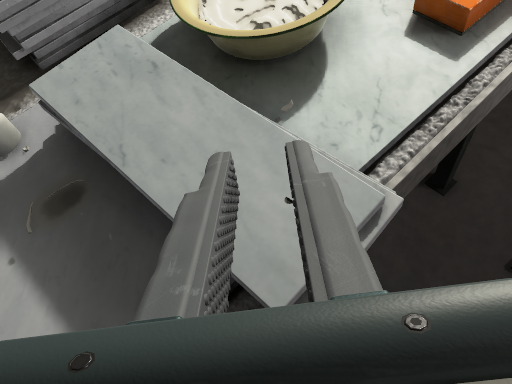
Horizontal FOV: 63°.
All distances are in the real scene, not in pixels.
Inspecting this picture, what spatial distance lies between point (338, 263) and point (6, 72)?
1.754 feet

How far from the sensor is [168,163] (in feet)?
0.99

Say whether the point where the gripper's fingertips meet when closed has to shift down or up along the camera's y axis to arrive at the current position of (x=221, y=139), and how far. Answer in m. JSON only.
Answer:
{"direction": "up", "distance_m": 0.027}

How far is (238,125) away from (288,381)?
26.0 centimetres

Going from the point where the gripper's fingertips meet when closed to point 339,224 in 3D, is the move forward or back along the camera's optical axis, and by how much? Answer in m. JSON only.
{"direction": "back", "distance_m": 0.085}

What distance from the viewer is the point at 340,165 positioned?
0.954 feet

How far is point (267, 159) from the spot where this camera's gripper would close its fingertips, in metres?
0.08

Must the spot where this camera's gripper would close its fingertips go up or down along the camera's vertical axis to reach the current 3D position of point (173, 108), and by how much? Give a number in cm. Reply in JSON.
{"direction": "up", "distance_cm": 5.5}

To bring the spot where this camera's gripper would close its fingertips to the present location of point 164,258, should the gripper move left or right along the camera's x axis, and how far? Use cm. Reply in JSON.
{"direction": "left", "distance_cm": 3.0}

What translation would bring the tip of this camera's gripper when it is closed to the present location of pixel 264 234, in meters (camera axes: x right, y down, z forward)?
(0.002, 0.038, 0.052)

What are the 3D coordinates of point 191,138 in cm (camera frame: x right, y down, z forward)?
(-4.8, -4.0, 31.0)

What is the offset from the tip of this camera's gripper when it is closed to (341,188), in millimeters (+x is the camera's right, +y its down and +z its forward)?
(53, 9, 61)

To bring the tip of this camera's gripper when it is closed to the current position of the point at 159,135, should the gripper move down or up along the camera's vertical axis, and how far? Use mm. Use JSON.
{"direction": "up", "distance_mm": 31}

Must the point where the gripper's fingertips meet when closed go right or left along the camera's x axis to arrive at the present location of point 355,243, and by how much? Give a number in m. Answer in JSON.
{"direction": "right", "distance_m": 0.024}

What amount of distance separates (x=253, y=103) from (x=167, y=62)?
9.0cm

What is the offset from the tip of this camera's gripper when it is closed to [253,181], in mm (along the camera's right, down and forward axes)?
(-4, 4, 74)

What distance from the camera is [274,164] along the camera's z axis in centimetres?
28.7

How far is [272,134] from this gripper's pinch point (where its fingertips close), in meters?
0.10

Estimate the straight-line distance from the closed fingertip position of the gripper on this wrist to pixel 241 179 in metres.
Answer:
0.08

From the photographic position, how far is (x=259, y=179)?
282mm
